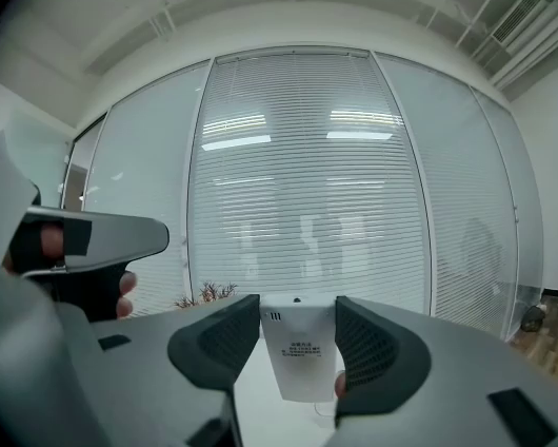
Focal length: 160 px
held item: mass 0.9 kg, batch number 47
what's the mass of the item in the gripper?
0.9 kg
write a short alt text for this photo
a gripper holds a white object with printed text in front of a glass wall with blinds.
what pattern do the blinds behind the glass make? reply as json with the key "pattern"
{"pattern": "horizontal stripes"}
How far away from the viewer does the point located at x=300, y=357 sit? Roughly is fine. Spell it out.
nine centimetres
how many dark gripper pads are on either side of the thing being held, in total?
two
